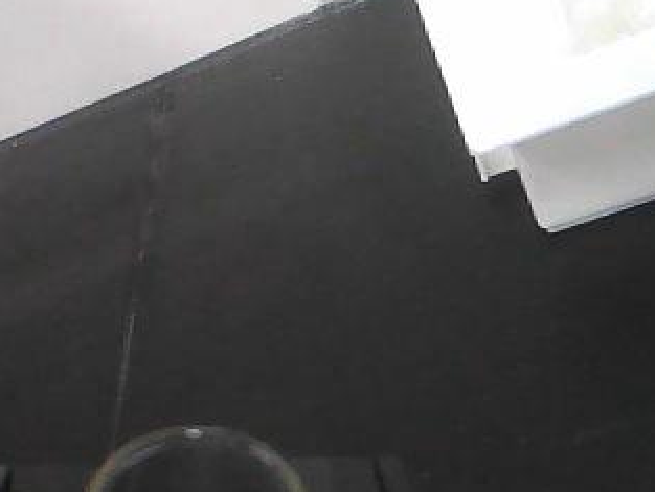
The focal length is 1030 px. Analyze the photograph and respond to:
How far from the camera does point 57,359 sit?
0.409 metres

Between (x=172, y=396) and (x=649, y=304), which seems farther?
(x=172, y=396)

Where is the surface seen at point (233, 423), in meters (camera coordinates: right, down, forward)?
(-0.031, 0.059, 0.339)

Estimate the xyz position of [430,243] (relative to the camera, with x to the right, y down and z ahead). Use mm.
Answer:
(36, -1, 376)

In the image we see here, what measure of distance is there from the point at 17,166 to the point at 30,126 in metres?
0.044

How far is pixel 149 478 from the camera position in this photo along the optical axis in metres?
0.095

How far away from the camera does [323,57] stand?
0.530 metres

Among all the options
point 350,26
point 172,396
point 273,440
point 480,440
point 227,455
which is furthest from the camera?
point 350,26

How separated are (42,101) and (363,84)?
21.7 centimetres

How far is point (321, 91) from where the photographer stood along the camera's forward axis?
1.644ft

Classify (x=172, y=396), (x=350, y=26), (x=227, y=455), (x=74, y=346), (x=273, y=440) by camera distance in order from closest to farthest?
(x=227, y=455), (x=273, y=440), (x=172, y=396), (x=74, y=346), (x=350, y=26)

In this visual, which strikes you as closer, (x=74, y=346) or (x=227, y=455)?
(x=227, y=455)

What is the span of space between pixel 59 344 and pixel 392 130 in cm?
16.7

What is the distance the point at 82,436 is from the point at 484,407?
146mm

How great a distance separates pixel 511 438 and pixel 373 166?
0.541ft

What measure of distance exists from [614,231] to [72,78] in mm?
359

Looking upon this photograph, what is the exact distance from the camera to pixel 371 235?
0.393m

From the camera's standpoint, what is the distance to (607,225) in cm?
34.8

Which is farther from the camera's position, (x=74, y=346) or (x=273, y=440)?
(x=74, y=346)

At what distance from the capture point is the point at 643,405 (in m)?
0.286

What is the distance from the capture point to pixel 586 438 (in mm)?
284

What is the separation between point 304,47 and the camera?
21.60 inches

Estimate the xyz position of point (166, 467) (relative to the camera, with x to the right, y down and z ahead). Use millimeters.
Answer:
(-15, 21, 97)
